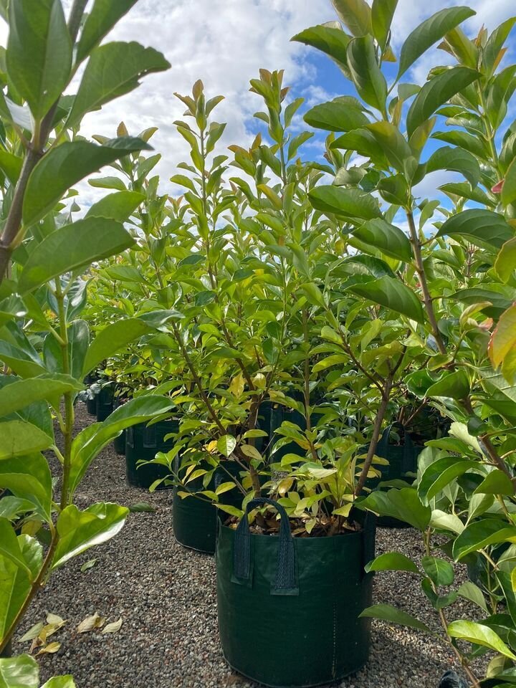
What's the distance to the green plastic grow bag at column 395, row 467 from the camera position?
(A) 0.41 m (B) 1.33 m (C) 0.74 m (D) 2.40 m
(D) 2.40 m
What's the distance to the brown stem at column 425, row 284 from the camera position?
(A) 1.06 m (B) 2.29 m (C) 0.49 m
(A) 1.06 m
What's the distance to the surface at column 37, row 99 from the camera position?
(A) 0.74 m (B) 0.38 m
(A) 0.74 m
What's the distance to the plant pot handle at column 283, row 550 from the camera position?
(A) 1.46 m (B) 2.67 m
(A) 1.46 m
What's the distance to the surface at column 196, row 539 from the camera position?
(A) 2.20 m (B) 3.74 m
(A) 2.20 m
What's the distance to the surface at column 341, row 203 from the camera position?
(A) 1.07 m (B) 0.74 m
(A) 1.07 m
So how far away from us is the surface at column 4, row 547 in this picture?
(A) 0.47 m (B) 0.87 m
(B) 0.87 m
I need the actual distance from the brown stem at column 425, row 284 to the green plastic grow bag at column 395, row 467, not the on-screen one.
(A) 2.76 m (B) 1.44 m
(B) 1.44 m
